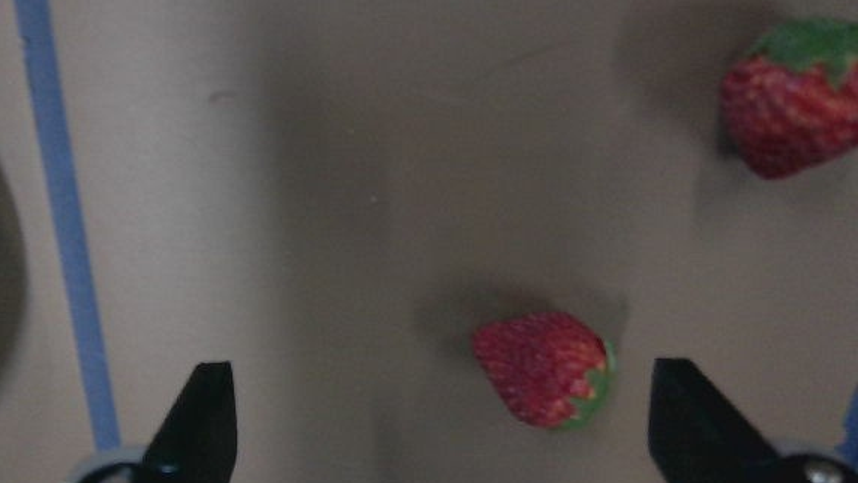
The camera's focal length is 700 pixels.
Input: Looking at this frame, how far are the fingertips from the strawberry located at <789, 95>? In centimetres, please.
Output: 9.7 cm.
